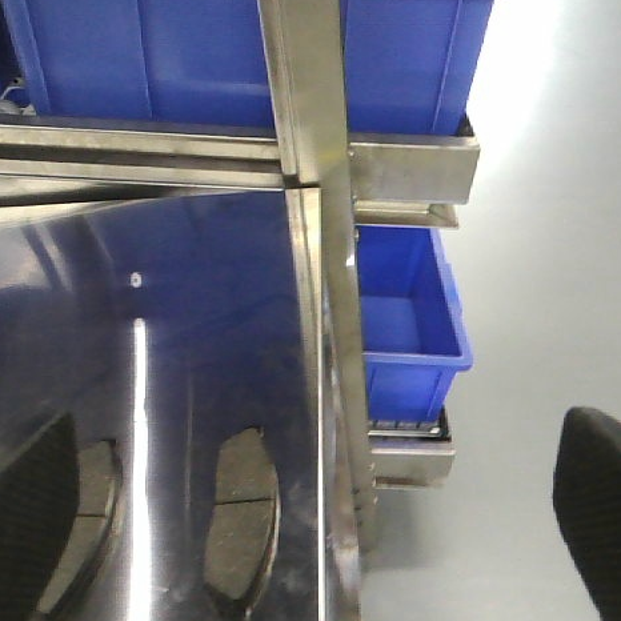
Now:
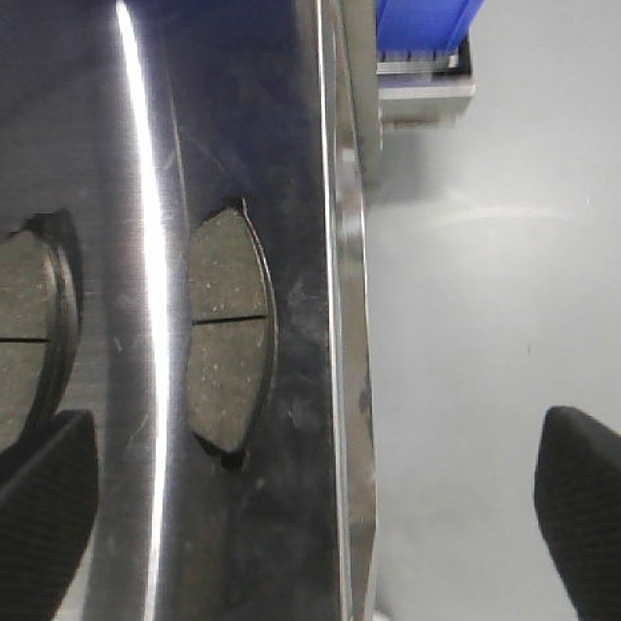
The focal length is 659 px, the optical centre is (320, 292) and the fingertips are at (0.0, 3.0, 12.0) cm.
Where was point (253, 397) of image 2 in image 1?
[257, 559]
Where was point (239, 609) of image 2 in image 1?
out of view
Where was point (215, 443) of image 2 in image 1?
[224, 591]
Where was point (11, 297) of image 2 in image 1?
[82, 485]
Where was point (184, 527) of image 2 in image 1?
out of view
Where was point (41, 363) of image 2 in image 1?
[96, 532]
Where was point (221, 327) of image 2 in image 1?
[237, 508]
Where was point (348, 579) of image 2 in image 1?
out of view
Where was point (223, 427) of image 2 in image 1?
[231, 578]
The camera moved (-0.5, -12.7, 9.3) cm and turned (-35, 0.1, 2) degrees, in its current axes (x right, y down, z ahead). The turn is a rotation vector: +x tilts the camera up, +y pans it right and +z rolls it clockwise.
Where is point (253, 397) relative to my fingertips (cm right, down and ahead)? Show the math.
Match in image 1: (257, 559)
Lens distortion: small
Without the rotation = (257, 559) rotated by (35, -0.1, -2) degrees = (261, 143)
Shift in y = 143 - 397 = -254 px
Pixels from centre = 143 - 292 = -149 px
Depth = (focal length * move down - pixels from centre * move ahead) / shift = (659 * (-12.7) - (-149) * 9.3) / (-254) = (-8369.3 - (-1385.7)) / (-254) = -6983.6 / (-254) = 27.5 cm
Right of the camera = (x - centre x) * depth / focal length = (253 - 320) * 27.5 / 659 = -2.8 cm
Down from the camera = (y - centre y) * depth / focal length = (397 - 292) * 27.5 / 659 = 4.4 cm
From the fingertips = (right, down, depth) - fingertips = (-2.8, 4.4, 27.5) - (0.0, 3.0, 12.0) = (-2.8, 1.4, 15.5) cm
Between the fingers? no
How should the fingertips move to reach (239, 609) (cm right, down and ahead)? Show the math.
Match in image 1: out of view, so can't triangulate
Estimated depth ~ 26.1 cm
Right of the camera = (x - centre x) * depth / focal length = (239 - 320) * 26.1 / 659 = -3.2 cm
Down from the camera = (y - centre y) * depth / focal length = (609 - 292) * 26.1 / 659 = 12.6 cm
From the fingertips = (right, down, depth) - fingertips = (-3.2, 12.6, 26.1) - (0.0, 3.0, 12.0) = (-3.2, 9.6, 14.1) cm
Between the fingers? no
